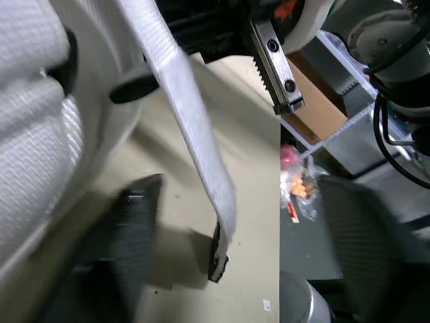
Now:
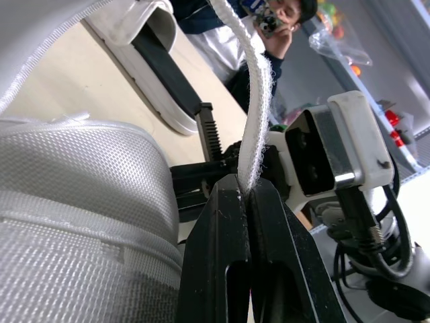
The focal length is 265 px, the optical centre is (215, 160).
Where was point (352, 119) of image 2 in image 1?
out of view
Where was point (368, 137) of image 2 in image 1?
out of view
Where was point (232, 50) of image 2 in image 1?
out of view
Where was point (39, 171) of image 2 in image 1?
out of view
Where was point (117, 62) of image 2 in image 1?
out of view
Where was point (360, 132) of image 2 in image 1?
out of view
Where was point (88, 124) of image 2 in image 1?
out of view
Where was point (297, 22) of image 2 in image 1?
out of view
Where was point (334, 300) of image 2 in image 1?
on the gripper
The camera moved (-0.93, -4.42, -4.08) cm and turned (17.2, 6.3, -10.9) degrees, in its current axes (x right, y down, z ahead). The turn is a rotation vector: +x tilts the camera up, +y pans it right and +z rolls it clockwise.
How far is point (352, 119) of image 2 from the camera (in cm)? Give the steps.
In image 1: out of view, so can't triangulate
Estimated depth ≈ 12.1 cm
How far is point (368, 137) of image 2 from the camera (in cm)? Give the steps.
In image 1: out of view, so can't triangulate
Estimated depth ≈ 11.9 cm
